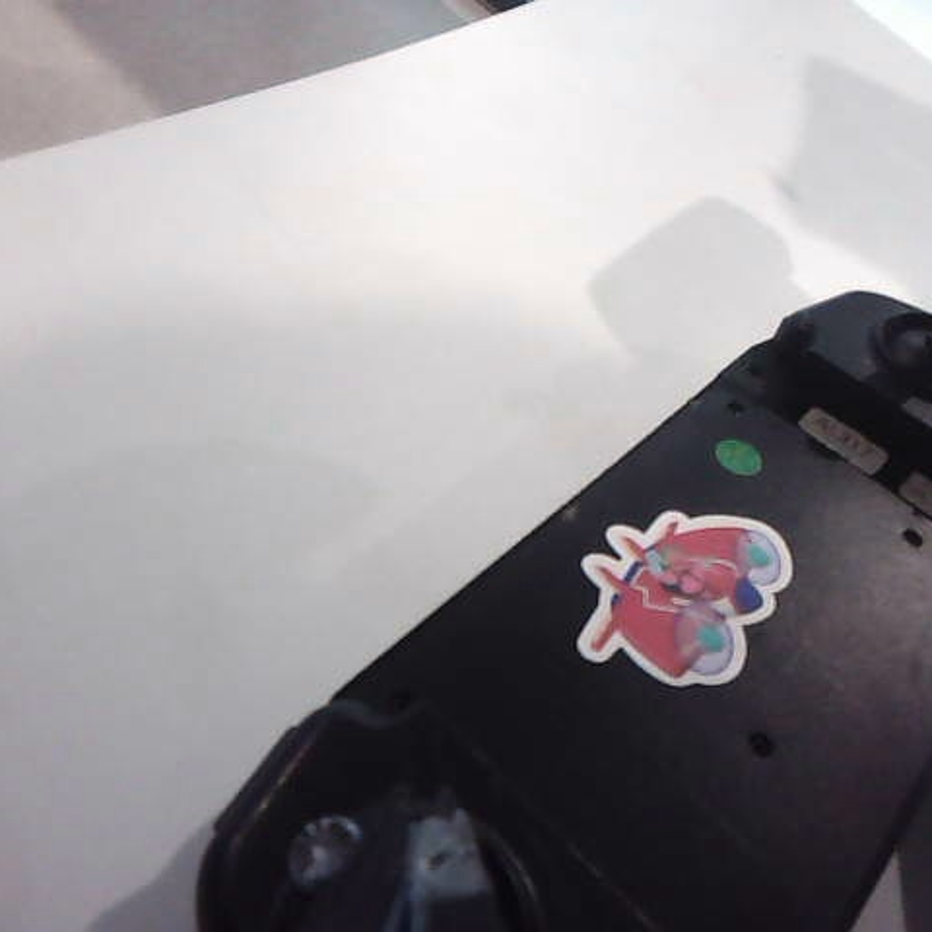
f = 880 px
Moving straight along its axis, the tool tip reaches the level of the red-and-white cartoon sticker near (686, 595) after 69 mm.
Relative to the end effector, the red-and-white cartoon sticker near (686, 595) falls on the right.
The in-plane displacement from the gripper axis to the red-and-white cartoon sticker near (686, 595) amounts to 43 mm right and 22 mm down.
